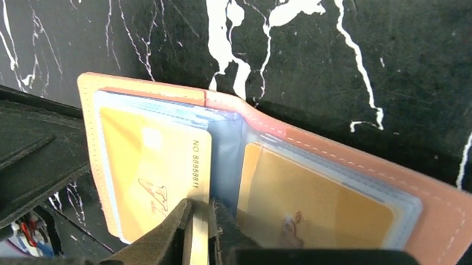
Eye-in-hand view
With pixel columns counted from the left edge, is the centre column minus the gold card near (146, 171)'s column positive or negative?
positive
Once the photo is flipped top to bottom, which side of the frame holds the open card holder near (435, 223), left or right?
right
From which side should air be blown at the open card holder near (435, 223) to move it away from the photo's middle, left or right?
left
